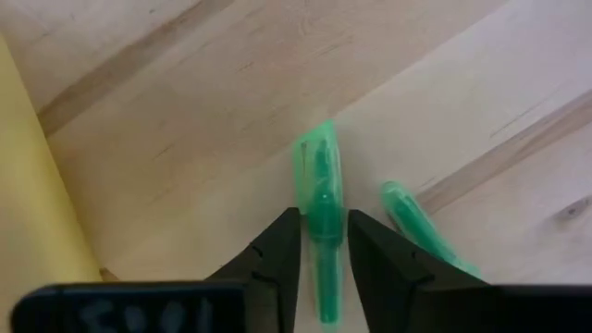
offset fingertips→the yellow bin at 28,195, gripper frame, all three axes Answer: left 9 centimeters, up 2 centimeters and back 2 centimeters
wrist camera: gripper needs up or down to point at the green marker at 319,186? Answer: up
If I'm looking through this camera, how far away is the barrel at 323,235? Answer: 10 centimeters
